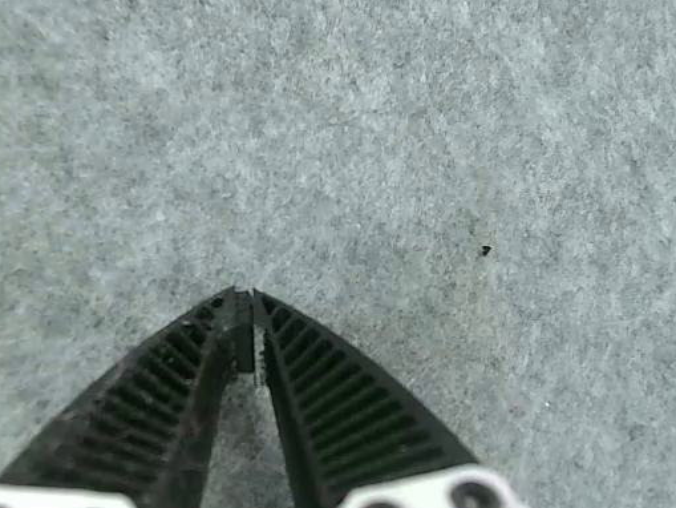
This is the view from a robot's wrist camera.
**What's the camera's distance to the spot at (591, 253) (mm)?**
181 millimetres

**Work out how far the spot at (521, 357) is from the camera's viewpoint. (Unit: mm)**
169 millimetres

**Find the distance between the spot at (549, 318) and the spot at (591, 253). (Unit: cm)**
2.5 centimetres

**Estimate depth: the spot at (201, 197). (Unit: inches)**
5.1 inches

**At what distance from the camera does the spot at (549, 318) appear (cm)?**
17.3 centimetres

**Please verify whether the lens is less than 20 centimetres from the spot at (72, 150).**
Yes

